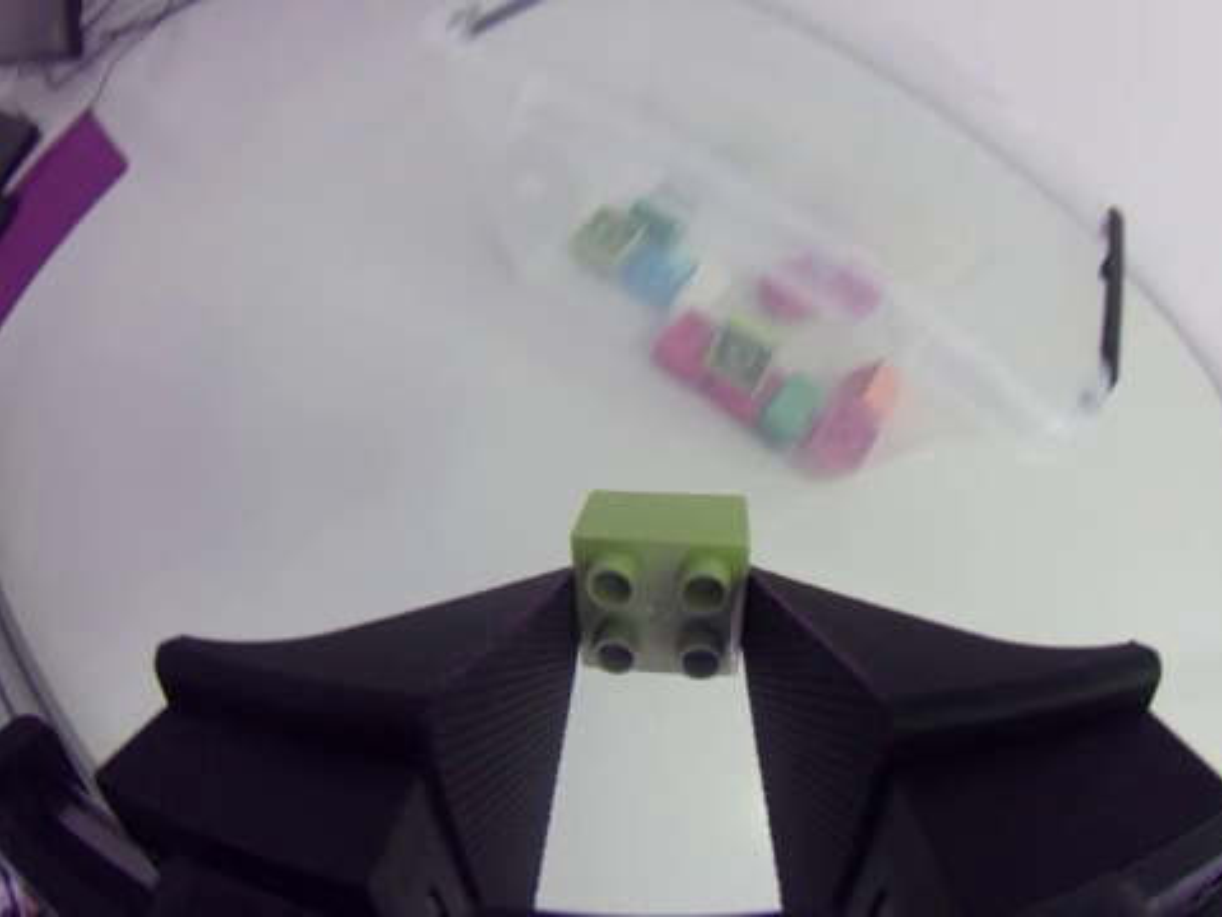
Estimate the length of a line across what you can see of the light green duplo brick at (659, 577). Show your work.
Physical size ~ 3.3 cm
Opposite edges: (656, 670), (662, 494)
Size in the image = sqrt((662 - 656)**2 + (670 - 494)**2) = 176 px
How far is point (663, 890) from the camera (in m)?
0.230
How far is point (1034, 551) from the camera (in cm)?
32.9
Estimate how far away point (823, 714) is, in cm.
5.7
